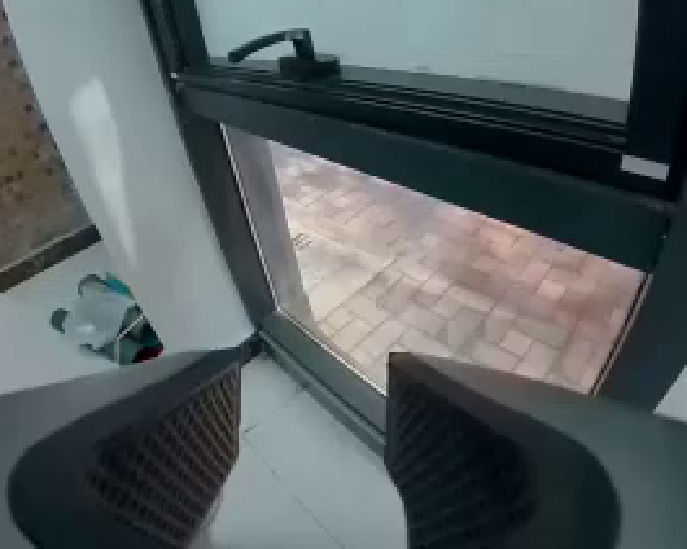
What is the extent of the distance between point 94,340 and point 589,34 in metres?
1.475

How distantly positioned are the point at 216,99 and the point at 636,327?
0.629 meters

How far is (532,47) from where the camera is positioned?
11.20 inches

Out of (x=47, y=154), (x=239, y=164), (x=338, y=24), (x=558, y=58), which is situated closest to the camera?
(x=558, y=58)

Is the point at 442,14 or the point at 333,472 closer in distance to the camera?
the point at 442,14

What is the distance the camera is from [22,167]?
4.597 ft

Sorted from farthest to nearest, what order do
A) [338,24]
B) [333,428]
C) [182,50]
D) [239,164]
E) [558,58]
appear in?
[333,428]
[239,164]
[182,50]
[338,24]
[558,58]

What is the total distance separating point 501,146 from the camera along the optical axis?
29.8 cm

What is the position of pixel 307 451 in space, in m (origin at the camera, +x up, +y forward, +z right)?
(-0.453, 0.999, -0.088)

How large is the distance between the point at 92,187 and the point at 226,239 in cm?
34.1

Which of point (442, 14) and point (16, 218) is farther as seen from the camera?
point (16, 218)

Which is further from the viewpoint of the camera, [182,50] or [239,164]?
[239,164]

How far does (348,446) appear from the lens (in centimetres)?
100.1

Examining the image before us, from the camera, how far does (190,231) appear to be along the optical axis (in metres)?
0.894

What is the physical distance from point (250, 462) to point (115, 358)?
22.71 inches

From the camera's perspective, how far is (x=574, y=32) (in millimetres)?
254

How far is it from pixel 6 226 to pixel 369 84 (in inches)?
75.63

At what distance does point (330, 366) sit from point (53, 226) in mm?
1535

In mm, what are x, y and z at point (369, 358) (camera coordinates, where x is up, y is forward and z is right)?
(-252, 1197, 77)

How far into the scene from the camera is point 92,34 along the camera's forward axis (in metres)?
0.544

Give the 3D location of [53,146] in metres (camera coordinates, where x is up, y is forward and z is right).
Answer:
(0.517, 1.452, -1.327)

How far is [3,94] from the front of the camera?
1198mm

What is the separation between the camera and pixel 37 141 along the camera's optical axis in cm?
139.6
